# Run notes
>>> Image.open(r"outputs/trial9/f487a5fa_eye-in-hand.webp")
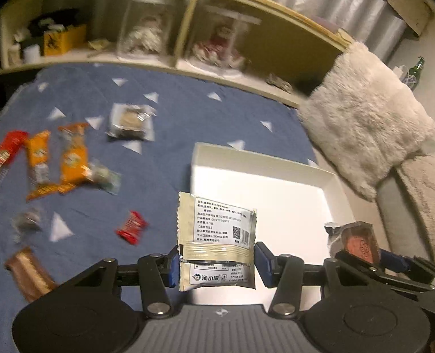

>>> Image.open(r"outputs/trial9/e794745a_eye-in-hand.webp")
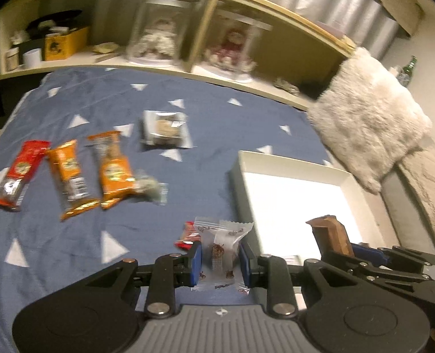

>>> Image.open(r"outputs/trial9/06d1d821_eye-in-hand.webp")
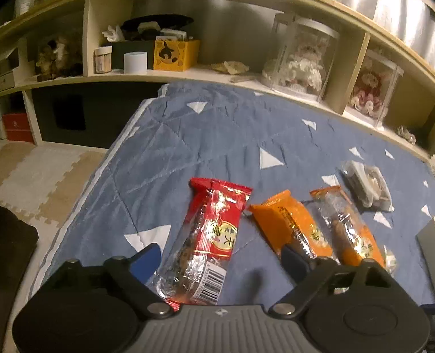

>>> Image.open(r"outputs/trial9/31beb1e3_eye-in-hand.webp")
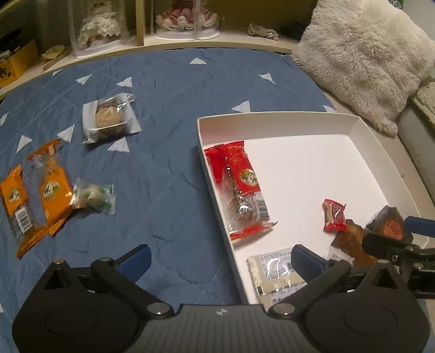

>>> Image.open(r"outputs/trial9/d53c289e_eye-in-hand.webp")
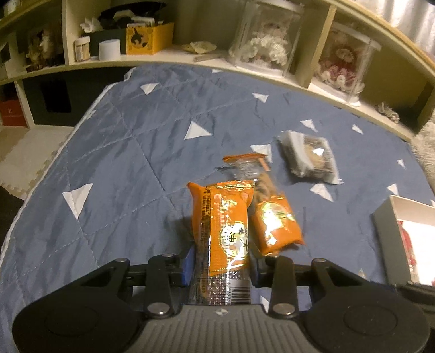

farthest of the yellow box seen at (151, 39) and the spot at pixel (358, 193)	The yellow box seen at (151, 39)
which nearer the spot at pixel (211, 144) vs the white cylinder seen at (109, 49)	The spot at pixel (211, 144)
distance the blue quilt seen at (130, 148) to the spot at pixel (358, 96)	64.3 centimetres
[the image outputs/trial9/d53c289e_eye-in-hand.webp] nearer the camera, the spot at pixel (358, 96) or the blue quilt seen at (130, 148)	The blue quilt seen at (130, 148)
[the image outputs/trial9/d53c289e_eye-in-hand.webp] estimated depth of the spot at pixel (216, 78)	43.6 centimetres
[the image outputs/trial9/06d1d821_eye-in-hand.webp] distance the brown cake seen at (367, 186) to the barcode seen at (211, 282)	25.9 centimetres
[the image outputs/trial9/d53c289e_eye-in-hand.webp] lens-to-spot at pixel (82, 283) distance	6.7 centimetres
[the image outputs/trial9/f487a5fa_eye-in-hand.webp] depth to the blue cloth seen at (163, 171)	36.5 centimetres
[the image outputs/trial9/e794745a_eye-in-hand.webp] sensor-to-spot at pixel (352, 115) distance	53.4 centimetres
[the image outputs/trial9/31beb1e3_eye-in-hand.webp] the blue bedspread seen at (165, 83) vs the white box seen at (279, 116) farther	The blue bedspread
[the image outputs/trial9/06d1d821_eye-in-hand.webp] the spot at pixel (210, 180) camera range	20.5 centimetres
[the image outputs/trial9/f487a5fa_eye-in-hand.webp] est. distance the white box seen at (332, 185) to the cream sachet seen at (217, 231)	40.8 centimetres
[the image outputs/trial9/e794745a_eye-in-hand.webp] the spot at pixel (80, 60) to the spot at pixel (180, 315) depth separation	44.7 centimetres
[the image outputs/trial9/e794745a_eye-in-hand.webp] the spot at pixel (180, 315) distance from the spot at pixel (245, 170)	36.6 centimetres
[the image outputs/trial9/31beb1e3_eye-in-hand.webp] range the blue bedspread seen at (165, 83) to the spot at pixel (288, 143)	25.2 centimetres
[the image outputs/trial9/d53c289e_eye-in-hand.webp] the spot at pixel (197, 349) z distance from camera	4.0 centimetres
